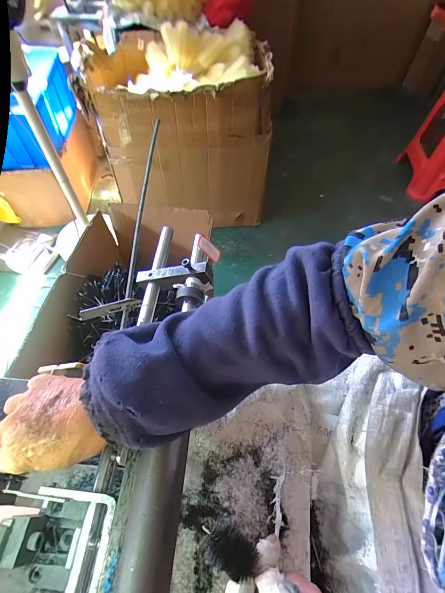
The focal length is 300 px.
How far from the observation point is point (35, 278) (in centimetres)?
129.6

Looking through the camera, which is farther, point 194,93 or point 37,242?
point 37,242

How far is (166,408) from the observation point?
22.3 centimetres

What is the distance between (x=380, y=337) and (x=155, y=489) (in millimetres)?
200

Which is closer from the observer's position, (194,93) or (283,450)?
(283,450)

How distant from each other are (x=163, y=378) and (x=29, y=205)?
5.081 ft

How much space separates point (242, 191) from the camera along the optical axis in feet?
4.513

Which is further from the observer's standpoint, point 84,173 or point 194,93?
point 84,173

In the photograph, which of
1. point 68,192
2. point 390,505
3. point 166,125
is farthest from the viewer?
point 68,192

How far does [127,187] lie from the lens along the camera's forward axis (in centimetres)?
126.2

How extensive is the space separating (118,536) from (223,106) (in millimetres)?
1144

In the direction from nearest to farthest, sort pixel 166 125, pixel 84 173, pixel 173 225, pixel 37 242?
pixel 173 225
pixel 166 125
pixel 37 242
pixel 84 173

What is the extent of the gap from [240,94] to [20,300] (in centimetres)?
116.0

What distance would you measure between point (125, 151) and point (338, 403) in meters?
1.123

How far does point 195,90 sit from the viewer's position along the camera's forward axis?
3.138 feet

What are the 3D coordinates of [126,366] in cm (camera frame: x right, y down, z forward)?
(-7.2, 5.2, 22.5)

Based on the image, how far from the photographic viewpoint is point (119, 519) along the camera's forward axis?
233 mm

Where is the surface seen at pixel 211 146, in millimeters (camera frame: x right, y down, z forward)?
(-44, -570, 1153)

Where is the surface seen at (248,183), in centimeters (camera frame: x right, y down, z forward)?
(11.8, -50.8, 135.5)

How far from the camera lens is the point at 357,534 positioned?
1.096ft

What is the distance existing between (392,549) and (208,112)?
1151 mm

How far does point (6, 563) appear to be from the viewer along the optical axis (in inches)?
9.96

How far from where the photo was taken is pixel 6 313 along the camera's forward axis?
1222mm
